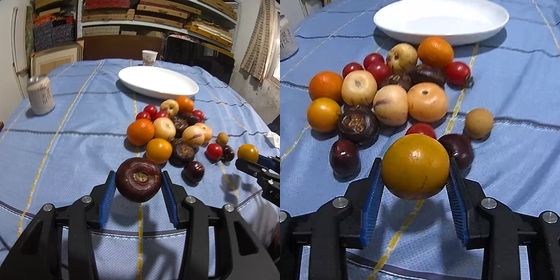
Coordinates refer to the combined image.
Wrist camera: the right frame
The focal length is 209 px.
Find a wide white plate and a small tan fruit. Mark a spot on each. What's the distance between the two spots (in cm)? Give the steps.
Wide white plate: pixel (441, 21), depth ≈ 39.3 cm
Small tan fruit: pixel (479, 123), depth ≈ 18.2 cm
Offset across the image ≈ 19.3 cm
Depth offset = 39.3 − 18.2 = 21.1 cm
Total distance = √(offset across the image² + depth offset²) = √(19.3² + 21.1²) = 28.6 cm
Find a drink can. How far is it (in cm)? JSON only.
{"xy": [280, 43], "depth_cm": 35.4}
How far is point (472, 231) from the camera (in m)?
0.07
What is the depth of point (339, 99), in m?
0.23
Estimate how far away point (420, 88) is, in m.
0.21
